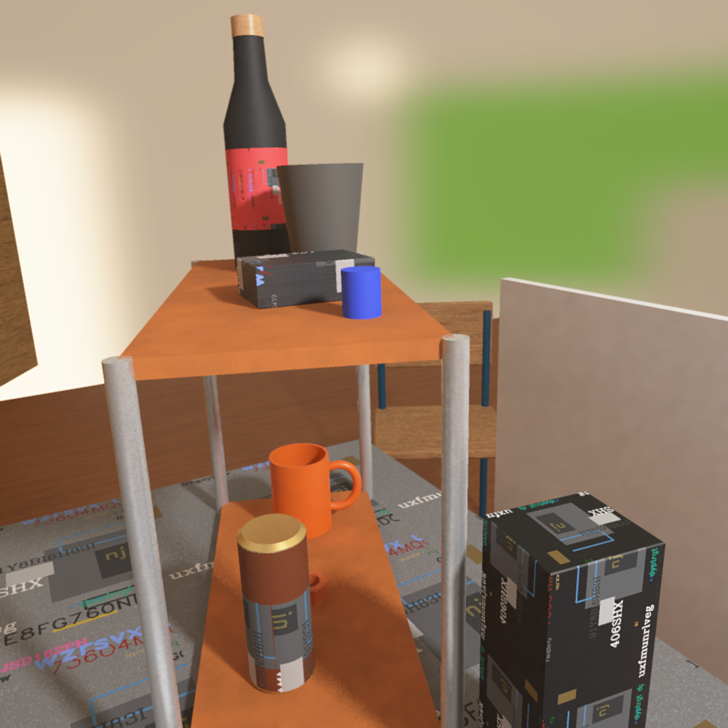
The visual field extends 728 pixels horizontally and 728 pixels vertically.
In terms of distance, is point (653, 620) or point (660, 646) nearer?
point (653, 620)

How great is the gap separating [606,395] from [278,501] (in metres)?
0.512

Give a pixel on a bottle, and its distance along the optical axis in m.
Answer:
(254, 147), 0.614 m

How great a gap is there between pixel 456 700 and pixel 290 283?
0.990 feet

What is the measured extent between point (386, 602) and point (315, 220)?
361 mm

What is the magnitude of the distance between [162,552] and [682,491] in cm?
66.3

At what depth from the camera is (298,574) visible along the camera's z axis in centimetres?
49.7

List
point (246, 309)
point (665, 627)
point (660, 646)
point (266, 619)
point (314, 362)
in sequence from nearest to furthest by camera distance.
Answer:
1. point (314, 362)
2. point (246, 309)
3. point (266, 619)
4. point (660, 646)
5. point (665, 627)

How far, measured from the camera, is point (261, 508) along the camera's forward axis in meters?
0.810

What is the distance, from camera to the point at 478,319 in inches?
92.03

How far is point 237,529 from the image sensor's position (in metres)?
0.763

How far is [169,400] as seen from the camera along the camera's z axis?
4008 mm

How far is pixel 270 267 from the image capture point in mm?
458

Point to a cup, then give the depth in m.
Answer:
(322, 205), 0.540 m

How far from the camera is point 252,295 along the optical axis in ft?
1.559

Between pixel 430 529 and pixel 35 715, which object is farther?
pixel 430 529

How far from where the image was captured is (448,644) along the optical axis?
0.419m

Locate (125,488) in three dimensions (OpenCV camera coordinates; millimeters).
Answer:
(-130, 68, 359)

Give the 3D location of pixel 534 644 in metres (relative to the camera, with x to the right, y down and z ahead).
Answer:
(0.094, 0.154, 0.361)
